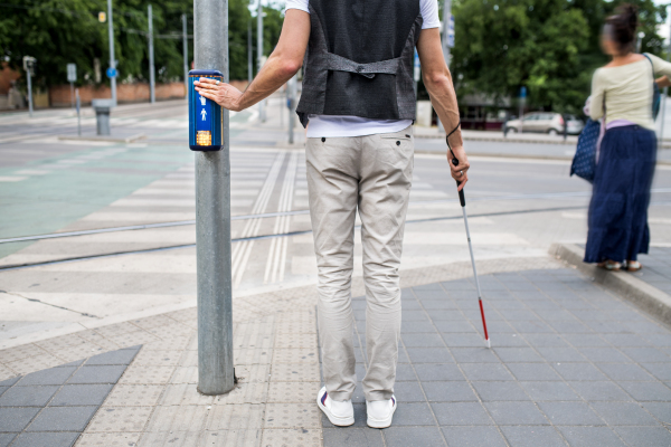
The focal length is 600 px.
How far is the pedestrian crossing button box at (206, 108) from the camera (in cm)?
244.7
